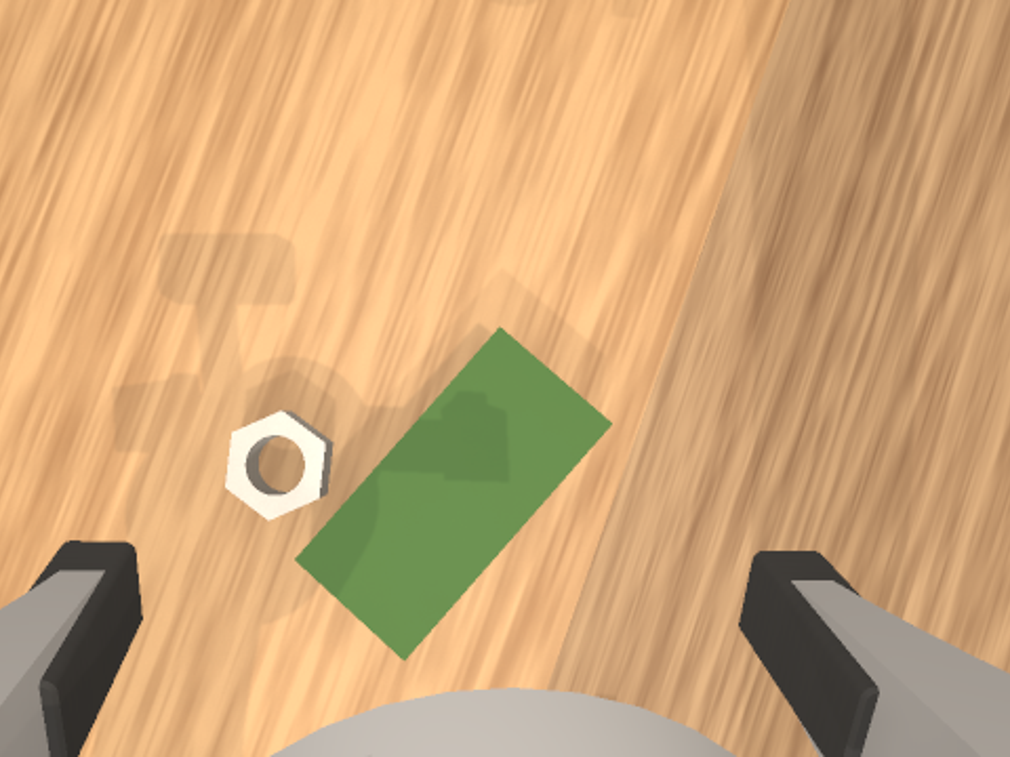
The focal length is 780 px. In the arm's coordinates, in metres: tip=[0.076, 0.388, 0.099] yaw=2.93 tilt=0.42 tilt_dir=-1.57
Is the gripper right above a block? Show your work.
Block: pixel (453, 493)
Spot straight below the gripper: (453, 491)
Error right in the image ≈ 0.000 m
Error up in the image ≈ -0.001 m
Image right, in the arm's axes = (cos(yaw), sin(yaw)) = (cos(2.93), sin(2.93)) = (-0.978, 0.210)
Image up, in the arm's axes = (-sin(yaw), cos(yaw)) = (-0.210, -0.978)
Move = error right × image right + error up × image up = 0.000 × (-0.978, 0.210) + (-0.001) × (-0.210, -0.978) = (0.000, 0.001) m
Goal = tip + move = (0.076, 0.388) + (0.000, 0.001) = (0.076, 0.389) m
Distance to move = √(0.000² + 0.001²) = 0.001 m
Lined up (within 0.02 m)? 0.001 < 0.02, so yes
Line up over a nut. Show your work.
Nut: pixel (249, 463)
Spot straight below the gripper: (453, 491)
Error right in the image ≈ -0.083 m
Error up in the image ≈ 0.008 m
Image right, in the arm's axes = (cos(yaw), sin(yaw)) = (cos(2.93), sin(2.93)) = (-0.978, 0.210)
Image up, in the arm's axes = (-sin(yaw), cos(yaw)) = (-0.210, -0.978)
Move = error right × image right + error up × image up = -0.083 × (-0.978, 0.210) + 0.008 × (-0.210, -0.978) = (0.079, -0.025) m
Goal = tip + move = (0.076, 0.388) + (0.079, -0.025) = (0.155, 0.363) m
Distance to move = √(0.079² + (-0.025)²) = 0.083 m
Lined up before the move (within 0.02 m)? 0.083 ≥ 0.02, so no
